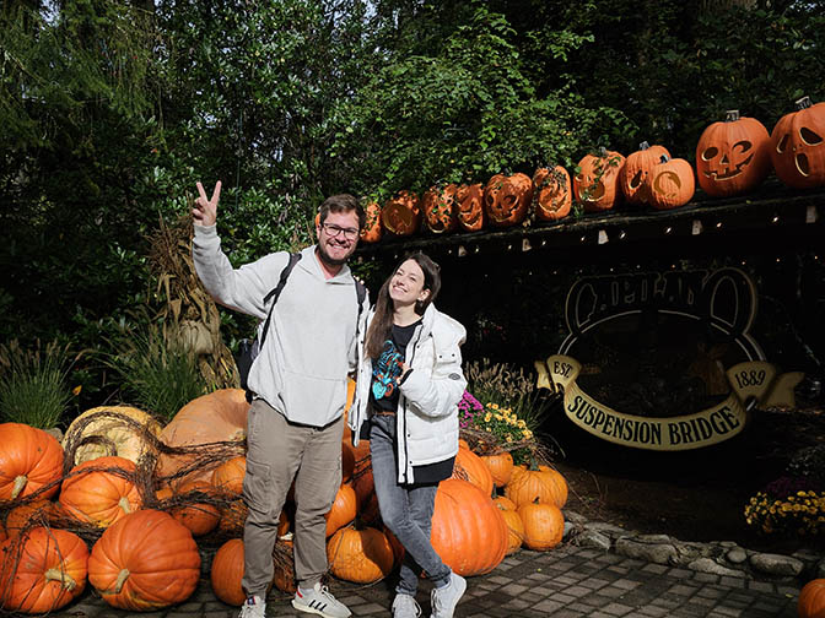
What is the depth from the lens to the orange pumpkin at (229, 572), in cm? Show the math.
Edge pixels: (231, 539), (232, 606)
True size across the view ≈ 36.3 cm
Size in the image = √((232 − 231)² + (606 − 539)²) = 67 px
Focal length ≈ 570 px
Distance = focal length × true size / size in the image = 570 × 36.3 / 67 = 308.8 cm
